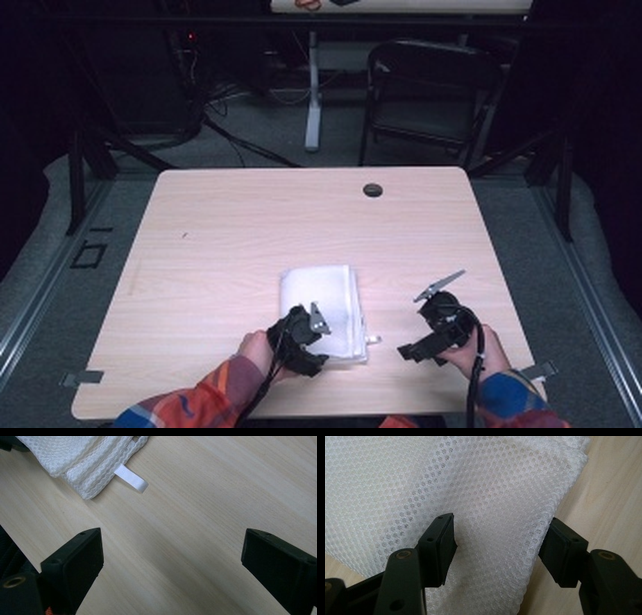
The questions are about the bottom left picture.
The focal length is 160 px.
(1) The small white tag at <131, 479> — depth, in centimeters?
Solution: Approx. 15.0 cm
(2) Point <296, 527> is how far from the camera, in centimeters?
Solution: Approx. 12.2 cm
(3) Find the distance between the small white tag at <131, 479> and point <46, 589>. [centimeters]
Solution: Approx. 11.4 cm
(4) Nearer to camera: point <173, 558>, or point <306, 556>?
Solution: Point <306, 556>
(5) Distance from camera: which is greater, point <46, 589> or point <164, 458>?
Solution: Point <164, 458>
